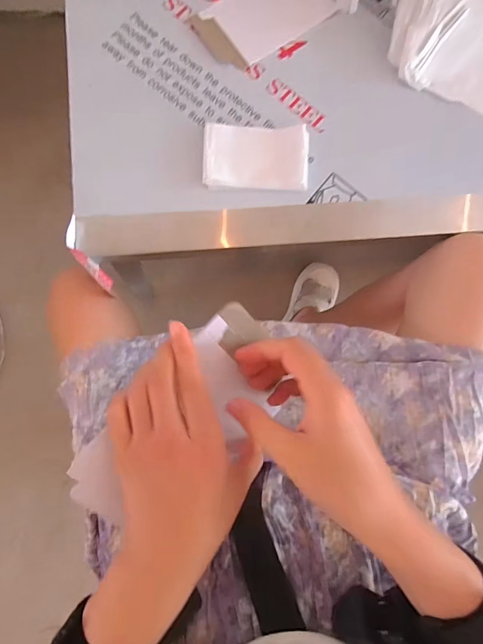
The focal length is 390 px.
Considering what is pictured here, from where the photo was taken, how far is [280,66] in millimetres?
527

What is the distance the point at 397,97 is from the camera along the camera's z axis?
546 millimetres

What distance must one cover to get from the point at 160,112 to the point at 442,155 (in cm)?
38.7

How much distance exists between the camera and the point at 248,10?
53.1 centimetres

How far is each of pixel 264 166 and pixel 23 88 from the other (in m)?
0.94

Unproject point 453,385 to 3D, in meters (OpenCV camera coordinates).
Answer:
(0.219, 0.066, 0.409)

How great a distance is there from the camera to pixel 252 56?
0.52 meters

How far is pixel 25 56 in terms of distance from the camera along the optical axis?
101.1 cm

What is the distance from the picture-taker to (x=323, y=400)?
9.28 inches

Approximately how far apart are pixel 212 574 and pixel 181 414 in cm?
16.5

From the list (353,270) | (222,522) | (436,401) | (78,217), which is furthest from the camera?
(353,270)

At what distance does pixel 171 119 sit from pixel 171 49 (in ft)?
0.33

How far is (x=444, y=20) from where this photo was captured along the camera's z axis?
0.50 m

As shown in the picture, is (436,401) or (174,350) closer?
(174,350)

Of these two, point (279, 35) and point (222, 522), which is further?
point (279, 35)

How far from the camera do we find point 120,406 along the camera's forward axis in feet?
0.84

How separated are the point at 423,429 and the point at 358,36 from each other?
0.53m

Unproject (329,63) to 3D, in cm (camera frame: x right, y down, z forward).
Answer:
(12.3, -36.0, 54.0)

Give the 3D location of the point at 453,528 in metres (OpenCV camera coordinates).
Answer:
(0.200, 0.196, 0.376)

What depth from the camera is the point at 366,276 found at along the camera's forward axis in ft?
3.07

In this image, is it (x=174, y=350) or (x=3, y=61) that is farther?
(x=3, y=61)

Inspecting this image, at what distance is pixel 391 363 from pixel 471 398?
0.08 metres

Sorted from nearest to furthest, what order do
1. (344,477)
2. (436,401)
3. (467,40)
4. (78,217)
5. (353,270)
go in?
(344,477) → (436,401) → (78,217) → (467,40) → (353,270)
